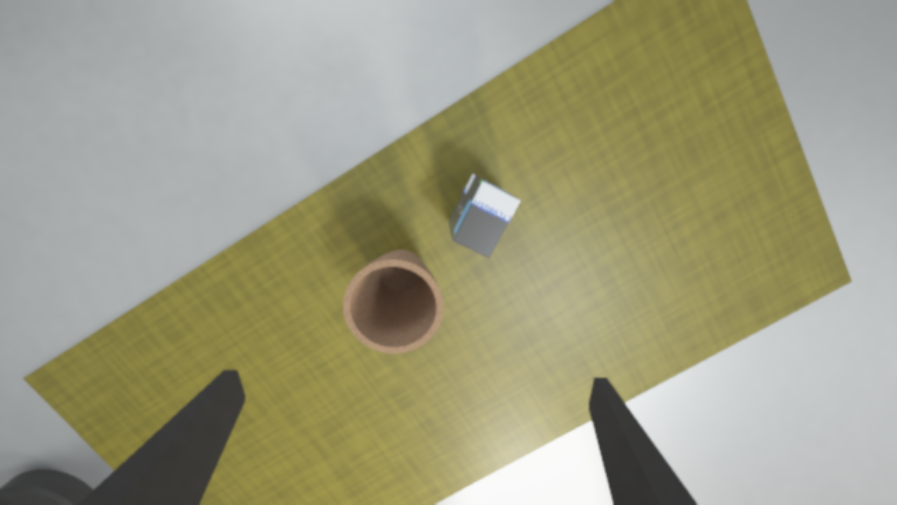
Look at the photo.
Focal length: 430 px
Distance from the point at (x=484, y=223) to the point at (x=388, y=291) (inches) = 4.3
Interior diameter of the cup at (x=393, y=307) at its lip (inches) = 2.1
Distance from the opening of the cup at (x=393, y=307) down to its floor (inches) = 2.8
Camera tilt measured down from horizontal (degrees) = 75
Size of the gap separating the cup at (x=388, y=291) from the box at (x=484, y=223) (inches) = 1.0
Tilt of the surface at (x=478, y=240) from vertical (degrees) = 90
